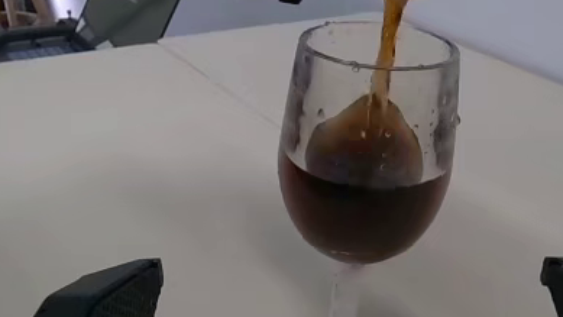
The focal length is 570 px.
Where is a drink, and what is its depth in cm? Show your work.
Pixel: (362, 225)
Endpoints: (285, 204), (432, 220)
Size in pixels = sqrt((432 - 285)^2 + (220 - 204)^2) = 148 px
True size ≈ 5.9 cm
Depth = focal length * true size / size in pixels = 570 * 5.9 / 148 = 22.7 cm
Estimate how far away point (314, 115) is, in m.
0.204
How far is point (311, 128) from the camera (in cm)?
20.7
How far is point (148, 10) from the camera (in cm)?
88.6
